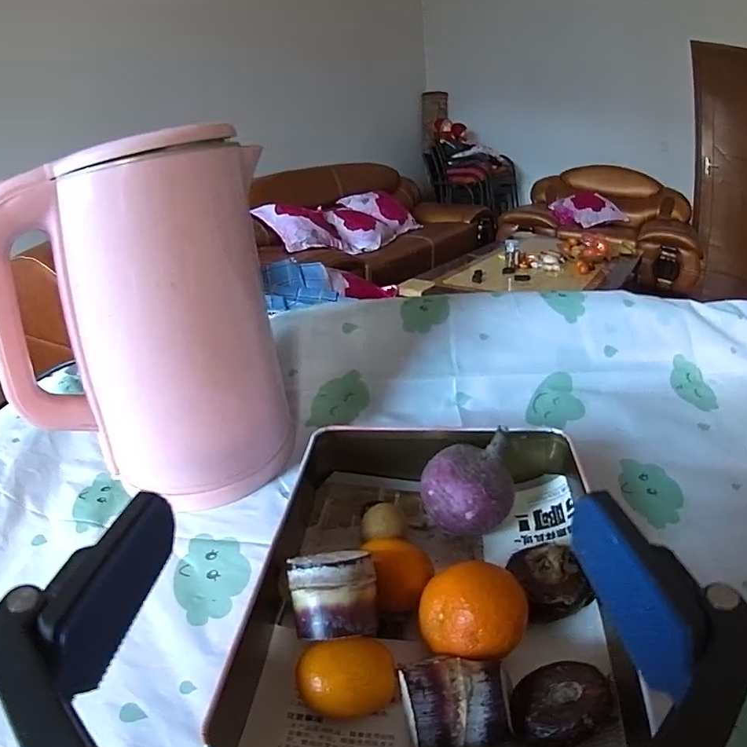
> Edge to edge, how wide is the purple round fruit?
1.9 inches
> How far does the camera sit from the purple round fruit?
9.2 inches
> In this picture, how far from the camera is the tall pink kettle?
8.9 inches
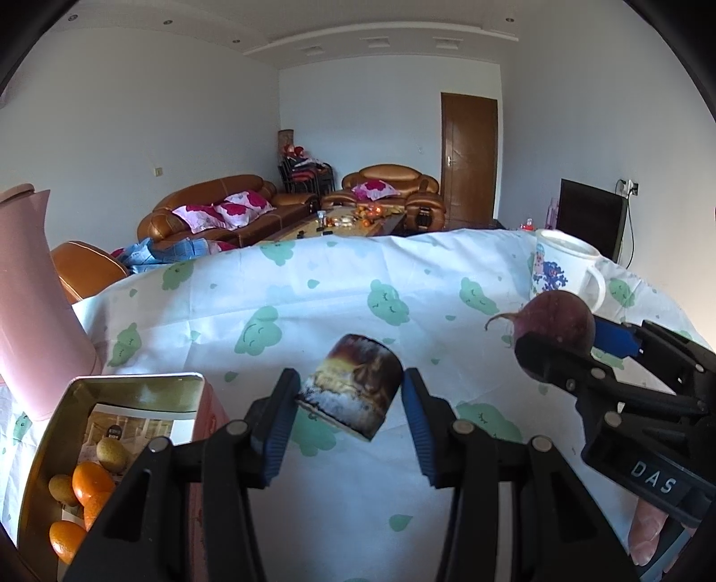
> Edge to edge, how wide is the metal tin near (351,391)?
1.2 inches
> How far does the camera sit from the metal tin near (351,391)?
3.7 inches
> In this picture, how far from the camera is the white printed mug?
9.8 inches
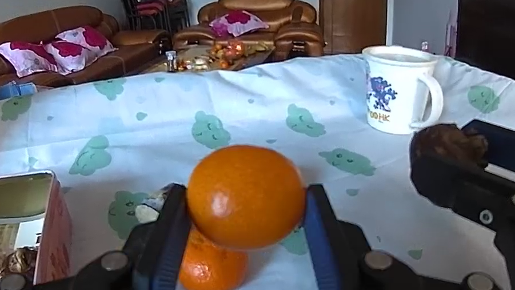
> Edge to edge, how wide is the glossy orange near (245,194)?
1.5 inches
> How far does the camera sit from the glossy orange near (245,194)?
4.0 inches
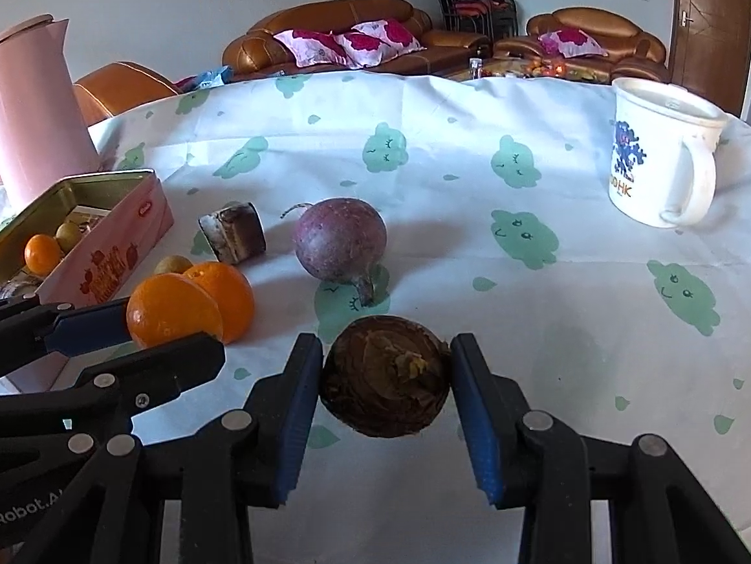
> Edge to edge, how wide is the dark brown fruit near (387,367)?
1.5 inches
> How far does the camera sit from the small orange fruit near (225,282)?
7.4 inches
